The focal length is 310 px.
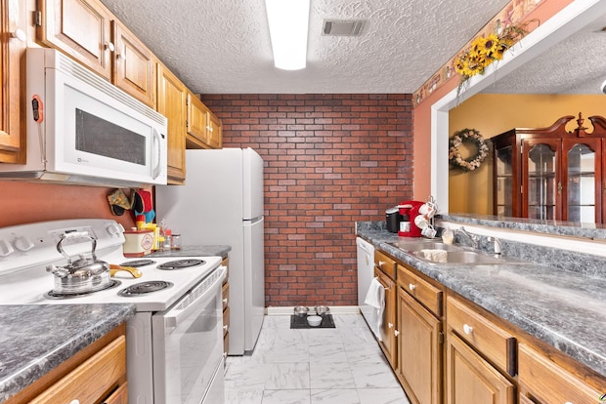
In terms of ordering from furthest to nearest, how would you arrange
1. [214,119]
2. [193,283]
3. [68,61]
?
[214,119], [193,283], [68,61]

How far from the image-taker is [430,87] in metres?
2.89

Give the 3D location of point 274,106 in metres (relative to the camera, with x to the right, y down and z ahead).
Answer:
(-0.31, -1.02, 3.29)

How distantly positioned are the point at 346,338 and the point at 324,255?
89 centimetres

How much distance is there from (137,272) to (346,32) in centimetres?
194

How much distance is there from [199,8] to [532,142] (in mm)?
3152

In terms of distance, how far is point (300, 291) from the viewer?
3323 mm

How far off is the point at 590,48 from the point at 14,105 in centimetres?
364

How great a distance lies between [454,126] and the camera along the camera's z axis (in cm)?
340

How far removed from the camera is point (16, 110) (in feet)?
3.35

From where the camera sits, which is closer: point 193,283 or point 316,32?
point 193,283

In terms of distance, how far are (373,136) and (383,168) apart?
0.37 metres

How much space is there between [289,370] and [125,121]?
6.36 ft

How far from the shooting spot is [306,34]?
198 cm

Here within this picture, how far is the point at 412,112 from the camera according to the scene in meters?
3.34

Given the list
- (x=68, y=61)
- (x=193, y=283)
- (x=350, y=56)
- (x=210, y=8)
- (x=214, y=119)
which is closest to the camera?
(x=68, y=61)

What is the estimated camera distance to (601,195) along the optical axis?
9.71 feet

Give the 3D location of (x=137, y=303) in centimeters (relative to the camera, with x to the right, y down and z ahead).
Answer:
(-57, 35, 106)

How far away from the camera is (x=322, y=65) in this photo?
8.49ft

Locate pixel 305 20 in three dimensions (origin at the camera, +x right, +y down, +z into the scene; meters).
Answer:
(0.02, -1.08, 1.82)

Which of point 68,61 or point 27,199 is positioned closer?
point 68,61

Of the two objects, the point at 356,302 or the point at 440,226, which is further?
the point at 356,302

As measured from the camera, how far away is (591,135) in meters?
3.01
